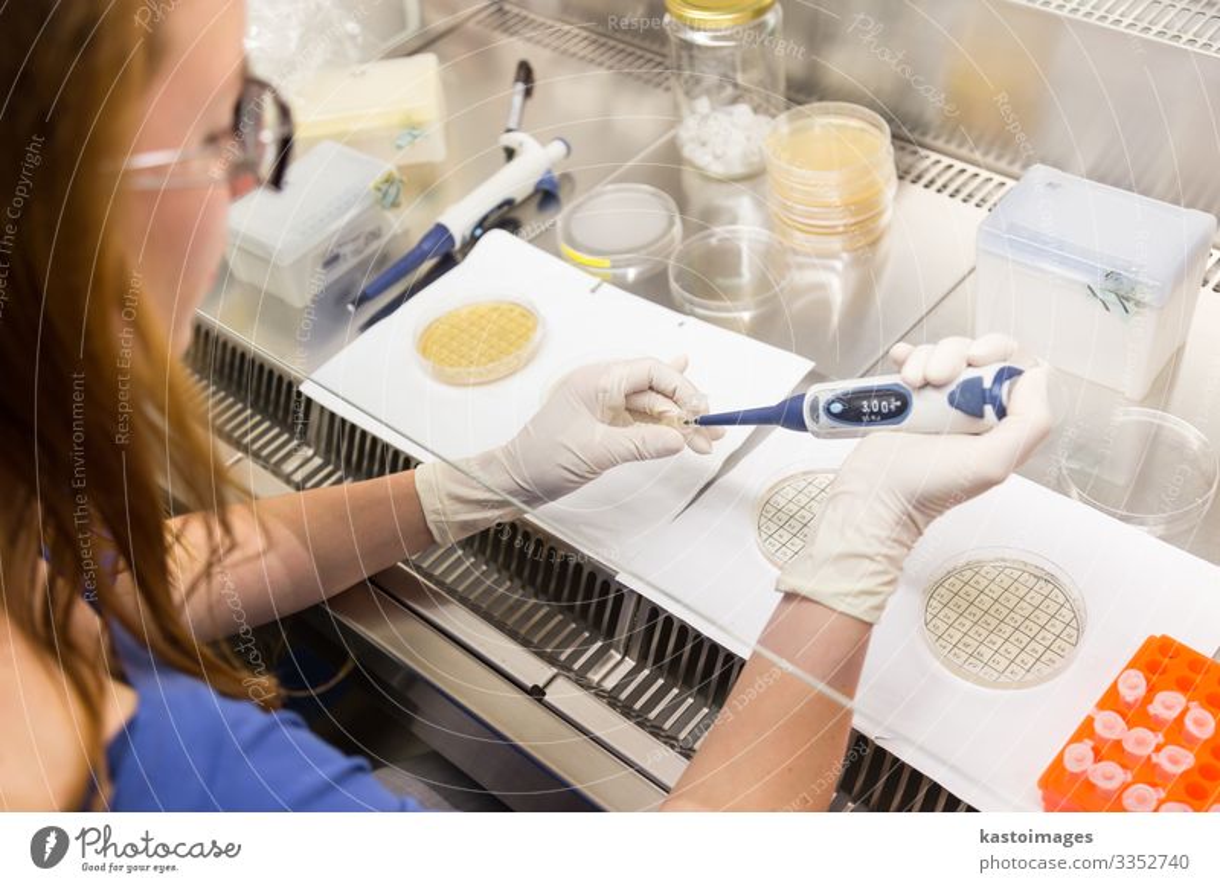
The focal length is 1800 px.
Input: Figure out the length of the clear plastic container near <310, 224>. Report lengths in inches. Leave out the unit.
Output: 5.2
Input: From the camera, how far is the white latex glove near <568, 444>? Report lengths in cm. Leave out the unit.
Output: 110.0
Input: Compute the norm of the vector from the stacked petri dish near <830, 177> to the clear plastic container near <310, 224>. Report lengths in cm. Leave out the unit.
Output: 36.7
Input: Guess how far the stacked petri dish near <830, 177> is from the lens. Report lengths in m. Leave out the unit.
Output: 1.192
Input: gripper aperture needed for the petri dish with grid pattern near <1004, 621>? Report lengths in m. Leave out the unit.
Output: 0.089
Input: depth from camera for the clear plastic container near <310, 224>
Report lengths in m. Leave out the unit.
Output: 1.274
